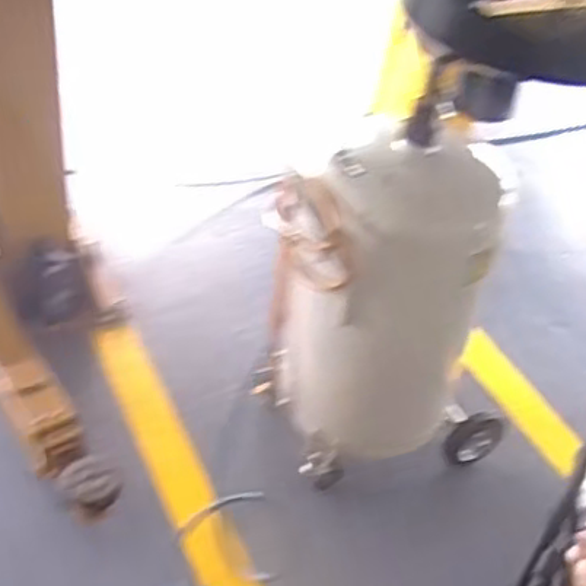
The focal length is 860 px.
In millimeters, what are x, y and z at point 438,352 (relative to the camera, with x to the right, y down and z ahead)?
(288, 118, 1715)

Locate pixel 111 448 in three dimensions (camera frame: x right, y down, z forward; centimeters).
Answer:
(-41.9, 35.9, 197.3)

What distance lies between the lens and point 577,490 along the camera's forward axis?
90.3 cm

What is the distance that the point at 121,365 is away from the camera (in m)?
1.99

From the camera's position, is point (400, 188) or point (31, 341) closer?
point (400, 188)

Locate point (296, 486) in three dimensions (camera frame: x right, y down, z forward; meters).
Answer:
(0.007, 0.391, 1.732)

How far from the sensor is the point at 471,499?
72.20 inches

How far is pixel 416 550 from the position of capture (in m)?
1.77

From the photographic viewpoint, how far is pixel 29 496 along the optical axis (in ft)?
6.56

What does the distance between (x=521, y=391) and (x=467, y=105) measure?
66.8cm

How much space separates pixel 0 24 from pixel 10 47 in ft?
0.16

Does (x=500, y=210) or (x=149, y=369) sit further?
(x=149, y=369)

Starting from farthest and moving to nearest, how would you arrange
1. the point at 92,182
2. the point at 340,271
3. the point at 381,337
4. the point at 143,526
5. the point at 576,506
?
the point at 92,182 → the point at 143,526 → the point at 381,337 → the point at 340,271 → the point at 576,506

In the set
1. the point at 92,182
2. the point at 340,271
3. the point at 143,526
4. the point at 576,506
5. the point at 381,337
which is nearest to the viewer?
the point at 576,506

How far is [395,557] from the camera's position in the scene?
1.76 metres

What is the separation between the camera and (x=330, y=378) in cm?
169.1

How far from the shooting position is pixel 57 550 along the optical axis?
6.478ft

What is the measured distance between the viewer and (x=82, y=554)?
1.98 meters

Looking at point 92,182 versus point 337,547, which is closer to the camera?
point 337,547

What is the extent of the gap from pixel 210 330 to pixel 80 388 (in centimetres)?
33.9

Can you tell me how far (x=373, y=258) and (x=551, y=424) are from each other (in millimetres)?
759

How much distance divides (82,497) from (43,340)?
54.4 cm

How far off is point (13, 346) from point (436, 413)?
0.94m
